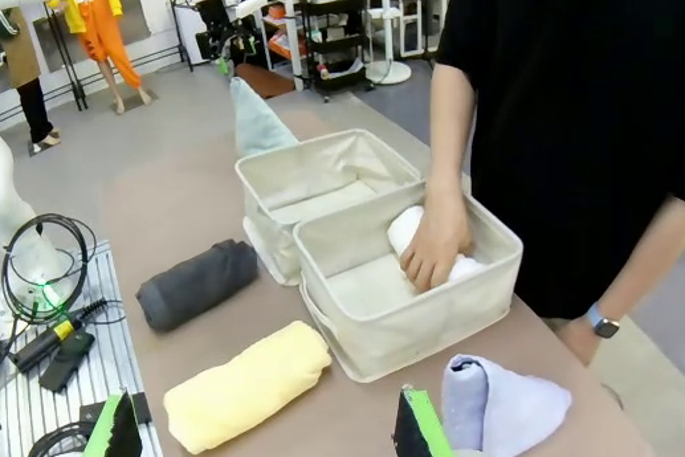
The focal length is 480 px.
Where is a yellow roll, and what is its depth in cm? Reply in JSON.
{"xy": [232, 396], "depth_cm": 60.1}
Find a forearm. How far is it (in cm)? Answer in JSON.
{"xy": [667, 237], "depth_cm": 51.4}
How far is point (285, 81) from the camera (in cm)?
355.2
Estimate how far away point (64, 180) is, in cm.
298.8
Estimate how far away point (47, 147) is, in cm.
345.5
